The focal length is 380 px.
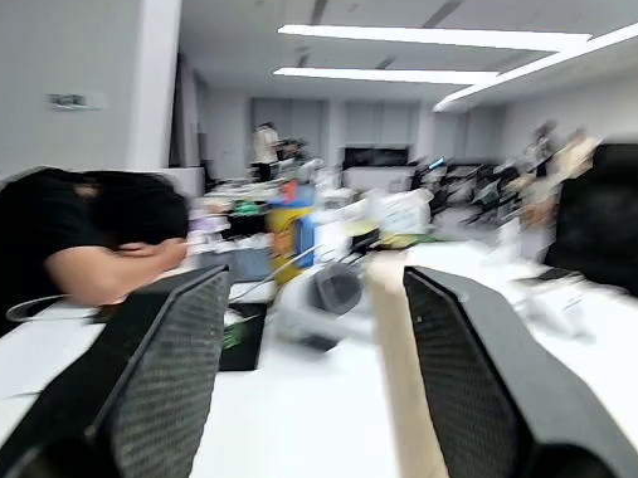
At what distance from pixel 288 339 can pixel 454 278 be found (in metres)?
0.55

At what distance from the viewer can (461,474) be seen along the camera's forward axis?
0.217ft

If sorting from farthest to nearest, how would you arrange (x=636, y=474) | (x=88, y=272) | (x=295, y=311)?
(x=88, y=272), (x=295, y=311), (x=636, y=474)

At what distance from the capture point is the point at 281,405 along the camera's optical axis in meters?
0.43

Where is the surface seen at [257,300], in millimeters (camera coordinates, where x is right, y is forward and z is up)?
(-129, 785, -128)

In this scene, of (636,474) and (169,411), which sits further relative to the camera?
(169,411)

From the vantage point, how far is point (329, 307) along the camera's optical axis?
54.8 centimetres

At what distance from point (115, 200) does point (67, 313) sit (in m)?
0.37

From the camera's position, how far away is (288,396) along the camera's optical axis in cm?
44.8

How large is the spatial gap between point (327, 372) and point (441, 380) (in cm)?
46.1

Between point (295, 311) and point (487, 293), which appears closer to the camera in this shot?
point (487, 293)

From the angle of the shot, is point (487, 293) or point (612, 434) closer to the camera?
point (612, 434)

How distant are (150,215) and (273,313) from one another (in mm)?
519

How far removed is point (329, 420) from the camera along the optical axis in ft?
1.33

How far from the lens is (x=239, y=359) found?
1.774 ft

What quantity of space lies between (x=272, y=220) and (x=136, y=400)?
682mm

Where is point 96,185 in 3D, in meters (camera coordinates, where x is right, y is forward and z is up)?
(-0.568, 0.969, 0.136)

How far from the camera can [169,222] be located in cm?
104.1

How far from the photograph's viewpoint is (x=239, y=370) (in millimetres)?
508

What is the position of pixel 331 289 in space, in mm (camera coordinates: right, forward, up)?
(23, 687, -93)

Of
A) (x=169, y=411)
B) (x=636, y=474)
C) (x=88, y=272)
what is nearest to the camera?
(x=636, y=474)

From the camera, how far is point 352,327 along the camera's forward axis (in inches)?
20.36
